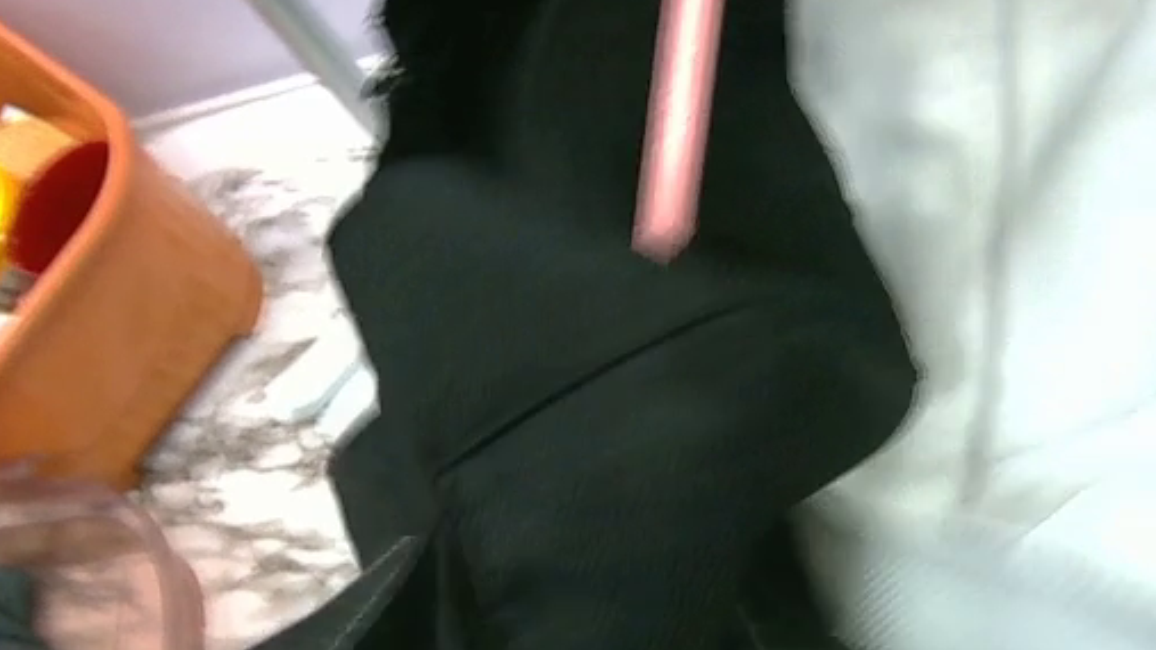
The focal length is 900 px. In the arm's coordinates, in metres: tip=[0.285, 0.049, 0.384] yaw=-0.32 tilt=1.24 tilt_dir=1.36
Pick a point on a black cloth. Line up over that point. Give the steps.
Black cloth: pixel (603, 423)
Spot straight below the gripper: (560, 558)
Offset right in the image ≈ 0.018 m
Offset up in the image ≈ 0.010 m
Image right, in the arm's axes = (cos(yaw), sin(yaw)) = (cos(-0.32), sin(-0.32)) = (0.949, -0.315)
Image up, in the arm's axes = (-sin(yaw), cos(yaw)) = (0.315, 0.949)
Move = offset right × image right + offset up × image up = 0.018 × (0.949, -0.315) + 0.010 × (0.315, 0.949) = (0.020, 0.004) m
New position = tip + move = (0.285, 0.049) + (0.020, 0.004) = (0.305, 0.053) m
Distance to move = √(0.020² + 0.004²) = 0.02040 m
Lined up before moving (within 0.02 m)? 0.02040 ≥ 0.02, so no
